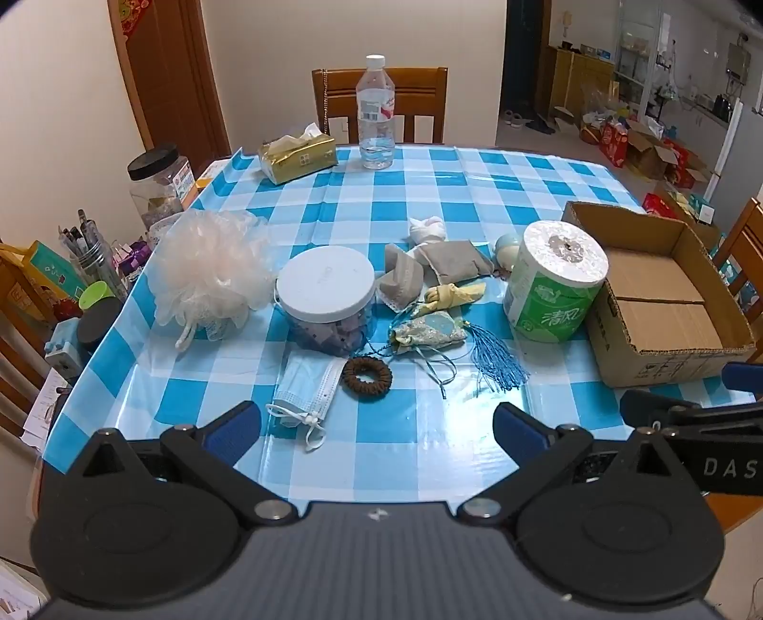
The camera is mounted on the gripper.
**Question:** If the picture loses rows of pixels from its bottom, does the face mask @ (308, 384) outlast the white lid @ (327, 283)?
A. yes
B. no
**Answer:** B

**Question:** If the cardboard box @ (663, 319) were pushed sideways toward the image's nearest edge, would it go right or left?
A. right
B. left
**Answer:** A

